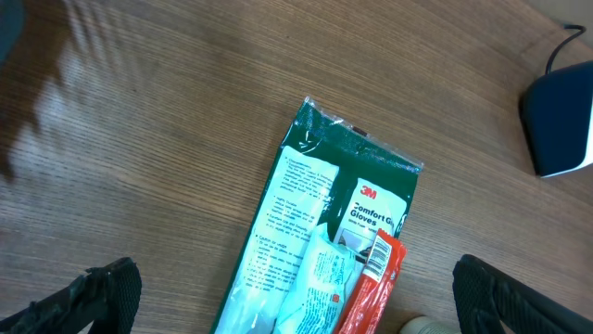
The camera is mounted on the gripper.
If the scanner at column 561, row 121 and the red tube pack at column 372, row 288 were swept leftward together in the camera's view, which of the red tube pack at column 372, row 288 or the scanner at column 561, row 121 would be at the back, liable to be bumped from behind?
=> the scanner
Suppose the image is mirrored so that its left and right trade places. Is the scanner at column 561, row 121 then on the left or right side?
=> left
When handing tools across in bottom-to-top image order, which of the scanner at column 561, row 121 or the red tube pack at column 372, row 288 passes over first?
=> the red tube pack
